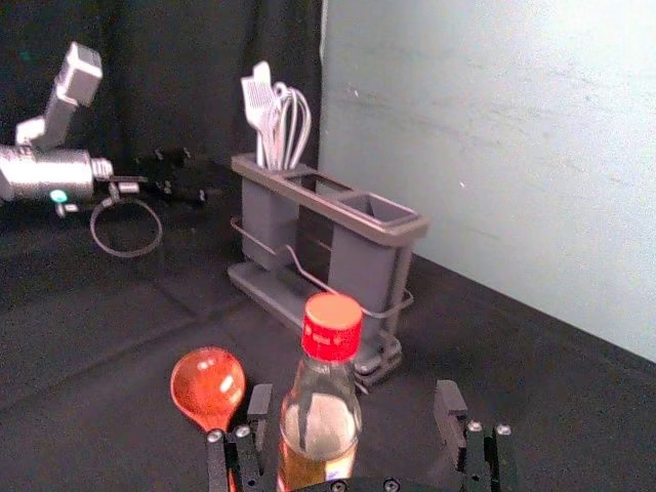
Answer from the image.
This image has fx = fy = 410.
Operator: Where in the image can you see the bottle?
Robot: (320, 420)
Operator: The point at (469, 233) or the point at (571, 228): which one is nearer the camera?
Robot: point at (571, 228)
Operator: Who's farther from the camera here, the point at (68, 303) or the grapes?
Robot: Not in the image
